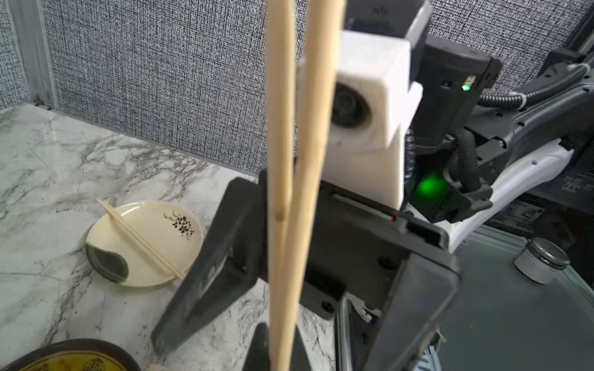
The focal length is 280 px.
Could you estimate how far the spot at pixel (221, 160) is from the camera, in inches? Somewhere near 26.3 in.
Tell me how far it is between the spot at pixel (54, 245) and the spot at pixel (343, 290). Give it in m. About 0.381 m, straight-line.
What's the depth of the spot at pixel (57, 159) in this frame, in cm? 44.7 cm, roughly.
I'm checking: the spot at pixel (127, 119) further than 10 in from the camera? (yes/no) Yes
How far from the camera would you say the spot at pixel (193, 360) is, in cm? Somewhere near 29.8 cm.
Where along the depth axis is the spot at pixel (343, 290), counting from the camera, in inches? Somewhere near 6.1 in.
